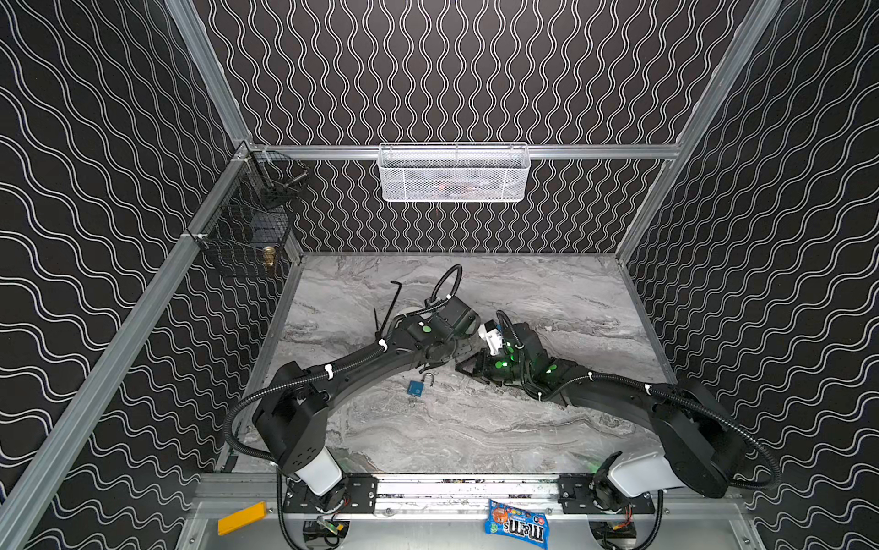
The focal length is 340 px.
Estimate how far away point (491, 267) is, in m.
1.20
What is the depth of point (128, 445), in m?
0.59
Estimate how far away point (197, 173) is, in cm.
76.5
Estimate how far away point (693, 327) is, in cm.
91.1
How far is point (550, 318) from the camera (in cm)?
105.9
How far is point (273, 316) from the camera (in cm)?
110.8
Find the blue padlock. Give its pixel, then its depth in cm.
(415, 387), 90.8 cm
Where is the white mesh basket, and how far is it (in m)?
(495, 177), 0.959 m
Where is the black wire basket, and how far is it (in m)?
(249, 232), 0.931 m
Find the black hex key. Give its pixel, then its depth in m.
(394, 299), 1.101 m
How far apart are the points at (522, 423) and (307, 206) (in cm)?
91.4
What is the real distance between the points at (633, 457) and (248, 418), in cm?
88.4
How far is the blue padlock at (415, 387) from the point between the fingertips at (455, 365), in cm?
15.4
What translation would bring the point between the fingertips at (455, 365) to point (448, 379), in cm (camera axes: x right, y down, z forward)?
-1.5, 6.0, 10.3
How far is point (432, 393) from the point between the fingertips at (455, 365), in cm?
13.8
